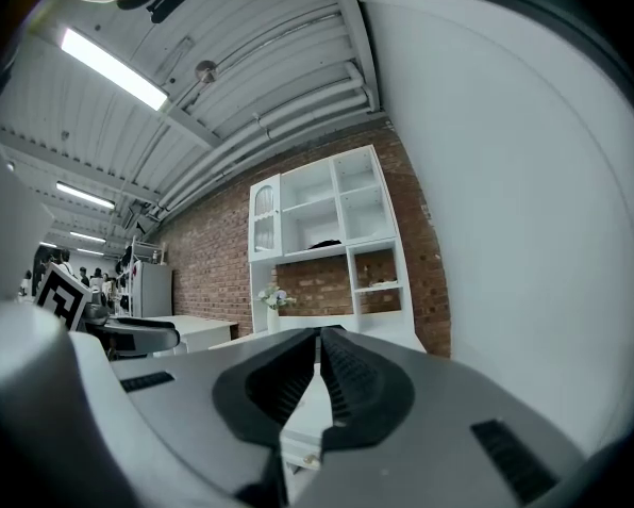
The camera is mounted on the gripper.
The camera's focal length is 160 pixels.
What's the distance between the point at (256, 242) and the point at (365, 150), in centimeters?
97.5
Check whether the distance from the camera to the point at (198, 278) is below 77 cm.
Nope
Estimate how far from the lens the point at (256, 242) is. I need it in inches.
43.2
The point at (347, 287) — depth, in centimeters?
112.6
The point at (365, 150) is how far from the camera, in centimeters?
93.1
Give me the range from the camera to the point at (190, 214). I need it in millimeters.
2172
